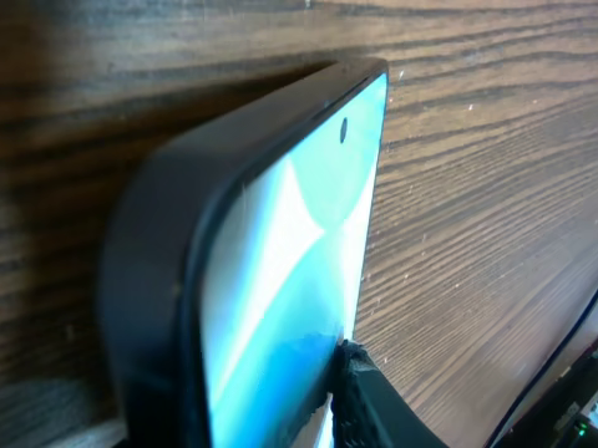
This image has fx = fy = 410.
distance gripper fingertips→the phone?
=> 4.6 cm.
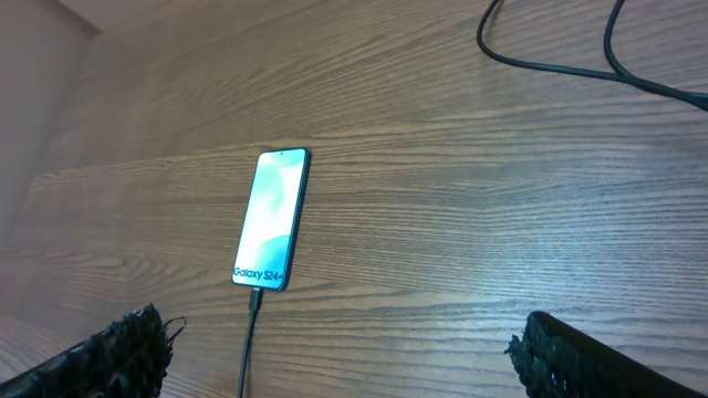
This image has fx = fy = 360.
distance gripper fingertips→the phone?
=> 31.0 cm.
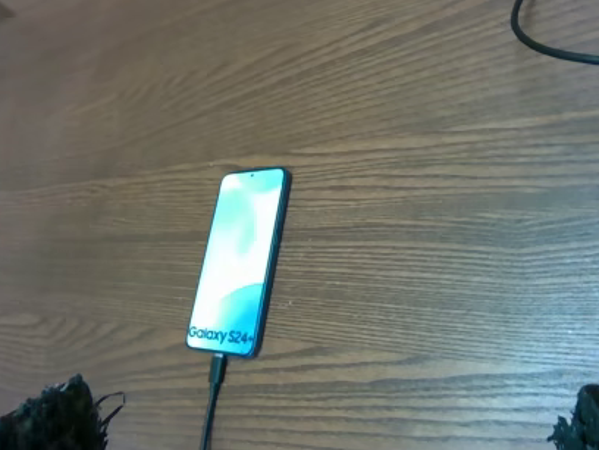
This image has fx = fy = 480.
distance gripper fingertips→the phone?
=> 31.3 cm.
